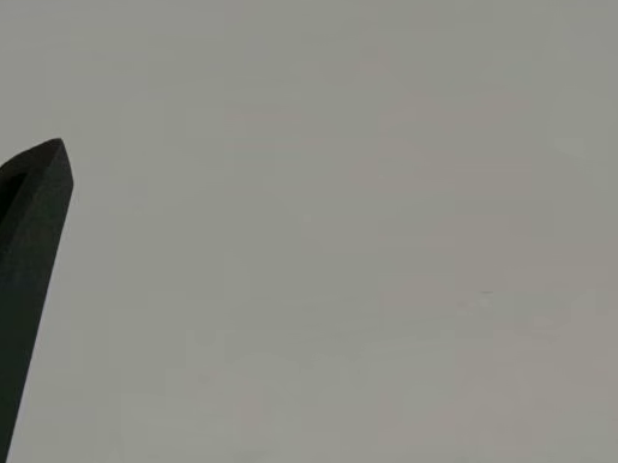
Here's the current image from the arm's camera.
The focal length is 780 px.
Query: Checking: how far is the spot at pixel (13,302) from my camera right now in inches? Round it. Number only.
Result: 4
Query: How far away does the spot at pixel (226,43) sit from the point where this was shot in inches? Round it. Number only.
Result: 19
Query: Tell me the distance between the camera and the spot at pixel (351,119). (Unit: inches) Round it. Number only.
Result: 18
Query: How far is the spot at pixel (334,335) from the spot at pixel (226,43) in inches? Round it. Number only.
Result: 8
